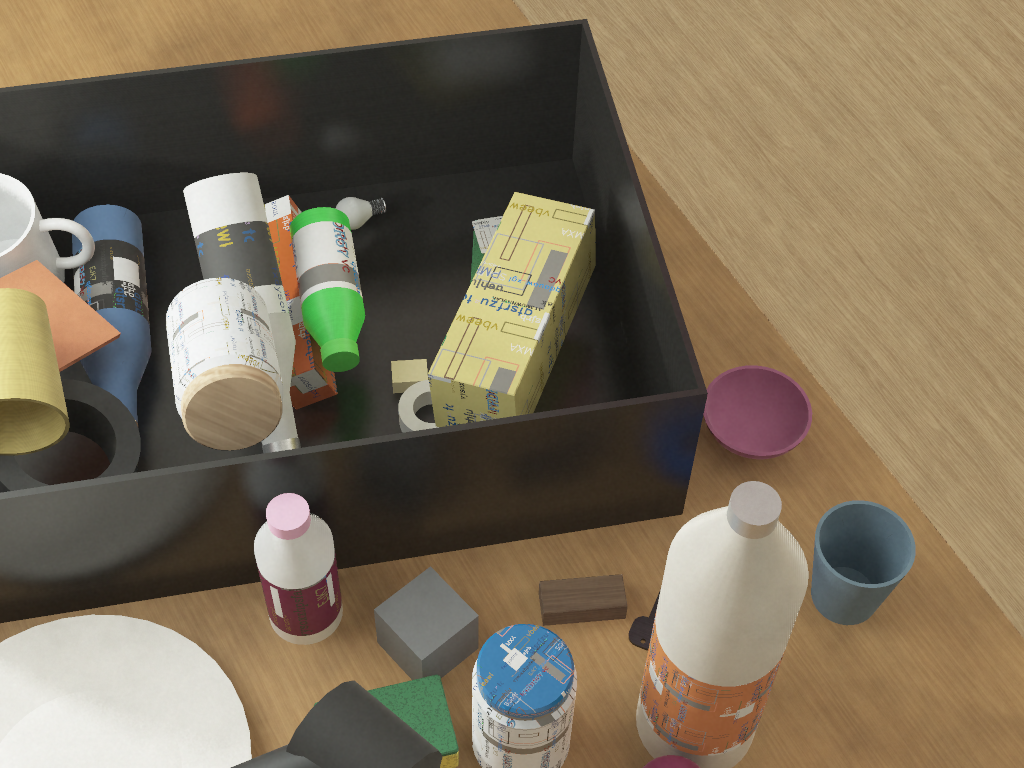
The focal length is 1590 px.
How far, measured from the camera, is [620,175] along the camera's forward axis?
1.30 m

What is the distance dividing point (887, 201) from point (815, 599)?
4.357 ft

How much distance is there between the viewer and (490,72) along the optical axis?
139.3 centimetres

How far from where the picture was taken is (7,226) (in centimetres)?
136.7

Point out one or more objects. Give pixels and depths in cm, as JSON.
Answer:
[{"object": "block", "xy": [408, 373], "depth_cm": 133.6}, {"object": "bulb", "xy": [360, 210], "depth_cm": 142.7}]

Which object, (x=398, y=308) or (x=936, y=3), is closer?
(x=398, y=308)

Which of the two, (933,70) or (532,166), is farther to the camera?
(933,70)

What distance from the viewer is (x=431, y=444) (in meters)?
1.13

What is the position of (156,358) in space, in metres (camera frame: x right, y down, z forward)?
(-0.303, -0.022, 1.359)

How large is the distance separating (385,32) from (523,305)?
18.99 inches

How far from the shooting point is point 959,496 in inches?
83.83

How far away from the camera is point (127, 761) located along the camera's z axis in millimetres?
1150

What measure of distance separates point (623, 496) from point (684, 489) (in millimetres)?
50

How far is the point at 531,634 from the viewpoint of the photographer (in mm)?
1077

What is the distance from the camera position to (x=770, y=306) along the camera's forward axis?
7.580 feet

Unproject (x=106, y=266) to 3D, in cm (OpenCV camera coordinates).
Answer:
(-34.1, -9.9, 133.9)

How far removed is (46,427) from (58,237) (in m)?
0.31
